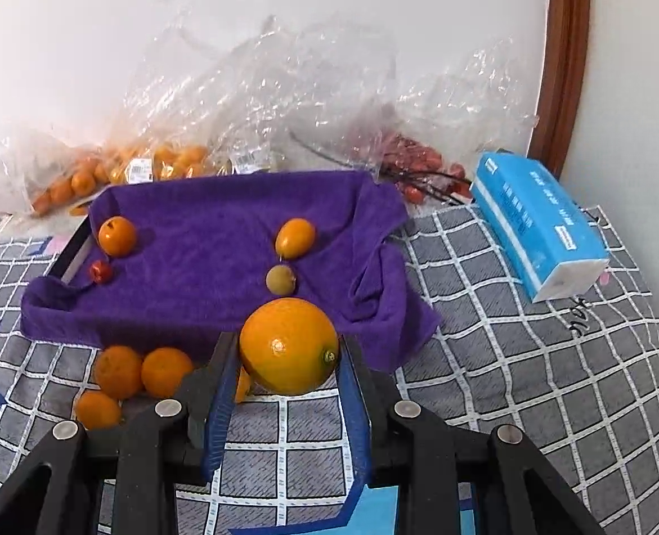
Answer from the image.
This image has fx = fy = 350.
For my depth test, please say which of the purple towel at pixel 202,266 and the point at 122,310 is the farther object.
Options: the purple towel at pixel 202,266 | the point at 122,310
the purple towel at pixel 202,266
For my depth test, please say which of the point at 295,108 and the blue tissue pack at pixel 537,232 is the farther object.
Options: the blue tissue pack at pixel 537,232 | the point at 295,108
the point at 295,108
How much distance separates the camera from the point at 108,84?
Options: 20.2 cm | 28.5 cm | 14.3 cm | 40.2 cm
40.2 cm
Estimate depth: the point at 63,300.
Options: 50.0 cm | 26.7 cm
26.7 cm
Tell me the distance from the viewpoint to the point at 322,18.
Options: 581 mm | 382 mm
382 mm
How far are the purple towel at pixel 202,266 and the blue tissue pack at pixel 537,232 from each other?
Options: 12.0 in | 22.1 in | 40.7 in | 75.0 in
12.0 in
